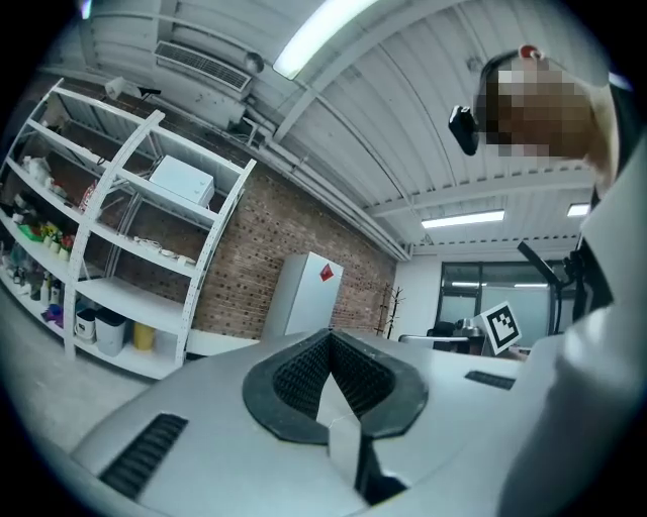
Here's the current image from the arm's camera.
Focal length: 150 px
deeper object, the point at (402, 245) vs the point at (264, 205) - the point at (402, 245)
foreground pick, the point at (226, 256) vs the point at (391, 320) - the point at (226, 256)
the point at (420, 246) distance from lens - 3.53 metres
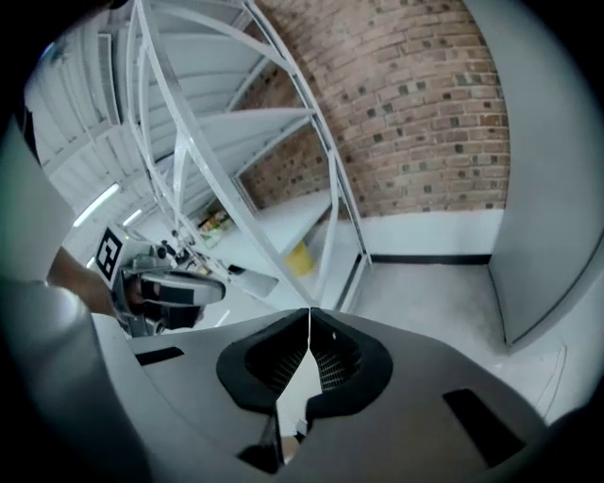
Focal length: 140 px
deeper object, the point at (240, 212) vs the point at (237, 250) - the point at (237, 250)
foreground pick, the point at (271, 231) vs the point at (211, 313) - the point at (271, 231)
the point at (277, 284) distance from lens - 0.99 metres
